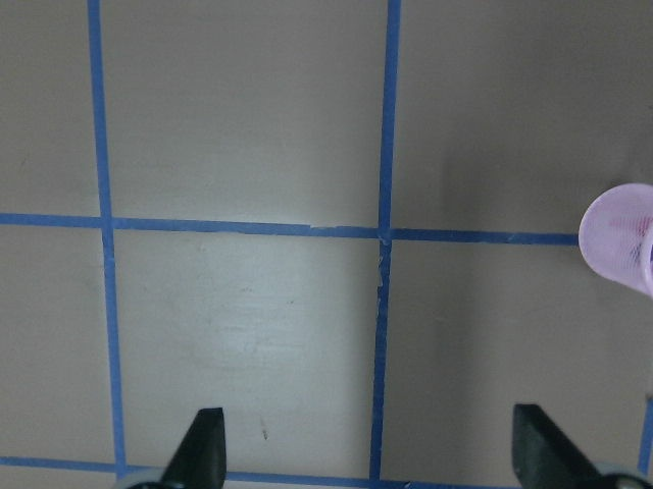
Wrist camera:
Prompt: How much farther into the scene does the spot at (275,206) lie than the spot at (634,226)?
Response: 82 millimeters.

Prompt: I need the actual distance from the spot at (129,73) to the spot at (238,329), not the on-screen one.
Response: 235 millimeters.

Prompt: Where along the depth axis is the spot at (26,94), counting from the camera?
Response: 397 millimeters.

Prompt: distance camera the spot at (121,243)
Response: 414 millimeters.

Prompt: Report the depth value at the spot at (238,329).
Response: 423 millimeters.

